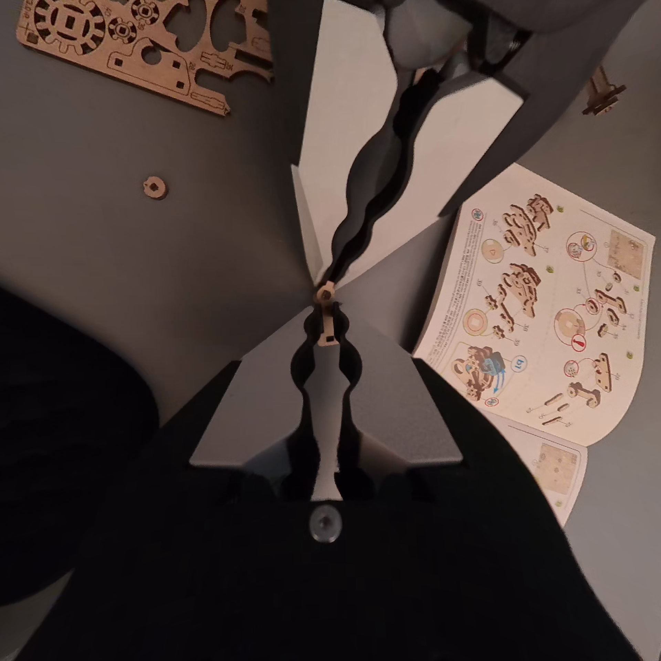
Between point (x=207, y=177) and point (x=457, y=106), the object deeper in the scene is point (x=207, y=177).
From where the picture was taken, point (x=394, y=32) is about 3.3 in away.
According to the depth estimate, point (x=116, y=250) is 5.6 in from the camera.
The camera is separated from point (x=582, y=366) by 6.5 in.
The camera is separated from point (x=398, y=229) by 4.6 in.
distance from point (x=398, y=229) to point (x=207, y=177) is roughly 4.2 in
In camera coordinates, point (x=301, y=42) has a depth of 3.0 in.
